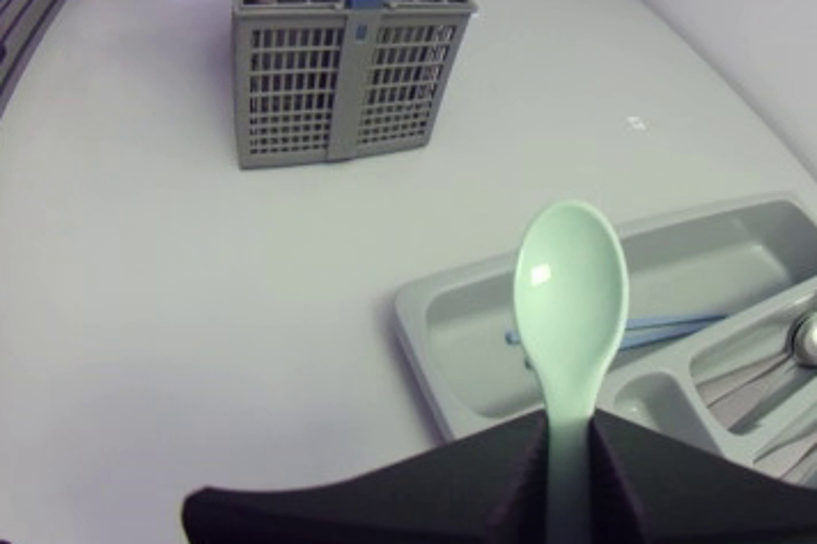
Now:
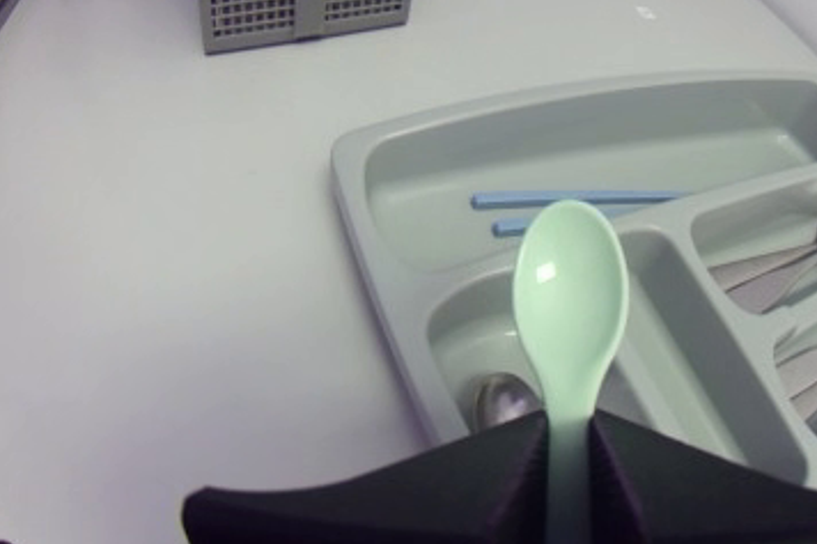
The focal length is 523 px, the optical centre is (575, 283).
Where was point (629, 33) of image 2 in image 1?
[624, 148]
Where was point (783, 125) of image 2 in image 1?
[759, 237]
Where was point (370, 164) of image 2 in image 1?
[429, 313]
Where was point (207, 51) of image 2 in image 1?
[242, 166]
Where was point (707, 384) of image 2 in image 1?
hidden
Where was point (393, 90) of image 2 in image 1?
[426, 222]
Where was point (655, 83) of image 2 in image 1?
[657, 226]
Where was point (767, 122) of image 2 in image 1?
[745, 237]
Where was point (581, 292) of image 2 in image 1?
moved
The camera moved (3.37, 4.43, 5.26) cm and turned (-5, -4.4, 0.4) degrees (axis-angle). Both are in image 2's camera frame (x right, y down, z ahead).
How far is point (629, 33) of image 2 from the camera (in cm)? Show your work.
In image 1: (624, 148)
Lens distortion: too large to triangulate
Depth ≈ 40.5 cm
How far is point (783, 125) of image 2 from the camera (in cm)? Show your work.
In image 1: (759, 237)
Lens distortion: too large to triangulate
Depth ≈ 38.0 cm
